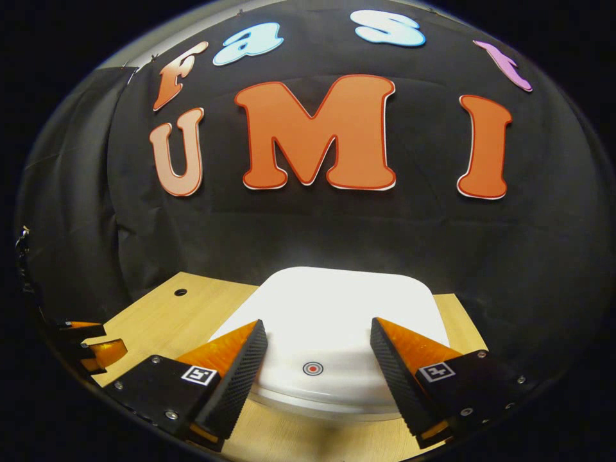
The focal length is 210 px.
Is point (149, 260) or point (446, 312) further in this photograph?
point (149, 260)

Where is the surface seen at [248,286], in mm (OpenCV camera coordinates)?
(-221, 232, 715)

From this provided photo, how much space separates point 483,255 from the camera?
419 millimetres

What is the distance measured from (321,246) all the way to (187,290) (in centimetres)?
59.9

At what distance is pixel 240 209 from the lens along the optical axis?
520mm

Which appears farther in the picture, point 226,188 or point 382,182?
point 226,188

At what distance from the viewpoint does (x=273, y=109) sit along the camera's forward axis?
0.362 meters

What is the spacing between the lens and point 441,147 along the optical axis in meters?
0.326

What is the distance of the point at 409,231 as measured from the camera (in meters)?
0.444

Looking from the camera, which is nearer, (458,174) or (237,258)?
(458,174)

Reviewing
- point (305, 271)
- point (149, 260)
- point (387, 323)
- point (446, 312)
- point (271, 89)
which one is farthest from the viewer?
point (149, 260)

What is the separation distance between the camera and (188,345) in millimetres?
440

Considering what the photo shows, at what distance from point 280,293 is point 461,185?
0.437 metres

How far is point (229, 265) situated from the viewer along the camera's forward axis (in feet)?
2.195

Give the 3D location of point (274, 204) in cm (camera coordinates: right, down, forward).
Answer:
(-7.9, -7.2, 48.4)

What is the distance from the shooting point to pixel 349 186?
41.1cm

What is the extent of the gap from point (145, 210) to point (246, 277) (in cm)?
53.4

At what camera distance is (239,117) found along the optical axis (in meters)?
0.391

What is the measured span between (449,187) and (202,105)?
25.71 inches

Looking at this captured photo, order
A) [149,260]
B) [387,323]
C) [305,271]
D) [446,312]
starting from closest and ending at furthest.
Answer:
[387,323], [305,271], [446,312], [149,260]

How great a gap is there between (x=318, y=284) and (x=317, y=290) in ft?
0.046

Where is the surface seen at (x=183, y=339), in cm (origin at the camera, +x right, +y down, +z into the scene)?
(-38.7, 37.2, 46.1)

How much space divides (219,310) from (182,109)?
2.417 feet
